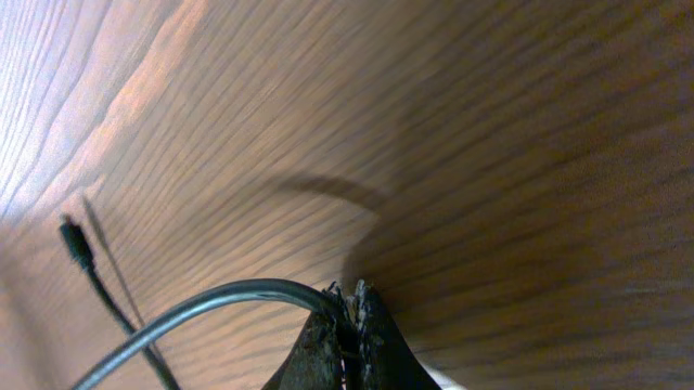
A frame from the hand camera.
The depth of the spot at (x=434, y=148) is 79 millimetres.
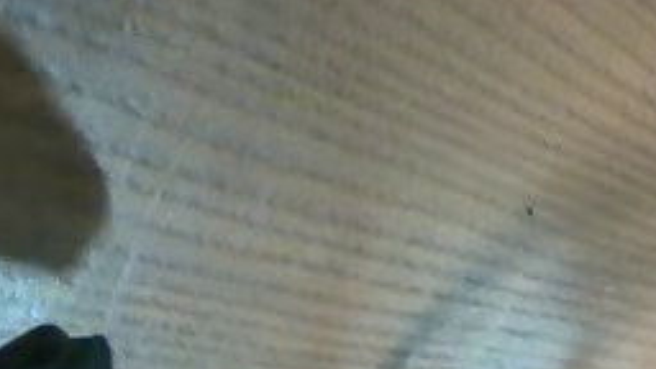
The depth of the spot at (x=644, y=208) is 164 millimetres.
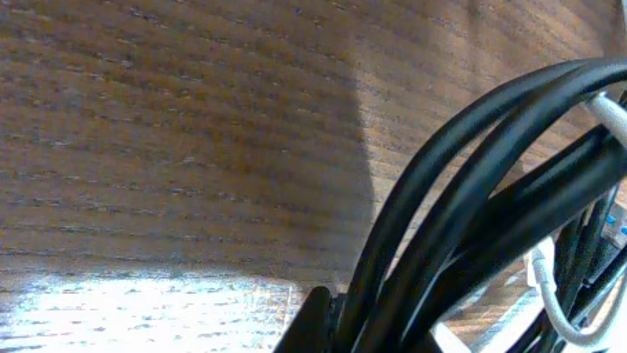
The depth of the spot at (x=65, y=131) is 70 millimetres.
